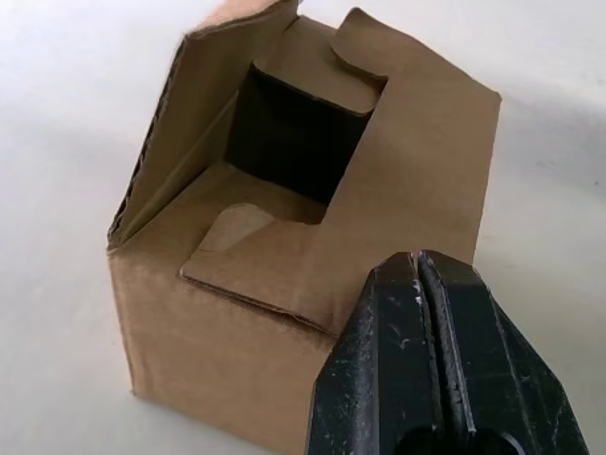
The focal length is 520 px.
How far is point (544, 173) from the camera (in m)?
0.254
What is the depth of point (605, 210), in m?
0.250
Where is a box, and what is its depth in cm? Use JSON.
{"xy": [264, 271], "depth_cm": 9.7}
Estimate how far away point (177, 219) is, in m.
0.104
